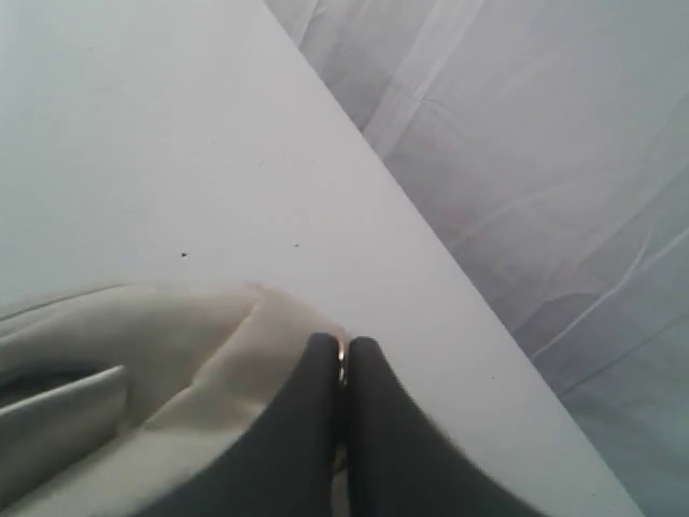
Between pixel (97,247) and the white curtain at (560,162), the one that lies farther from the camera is the white curtain at (560,162).
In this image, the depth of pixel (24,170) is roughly 39 cm.
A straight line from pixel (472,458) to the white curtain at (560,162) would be 30 cm long.
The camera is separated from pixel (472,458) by 40 cm.
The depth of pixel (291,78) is 69 cm.
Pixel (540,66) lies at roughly 54 cm from the camera.
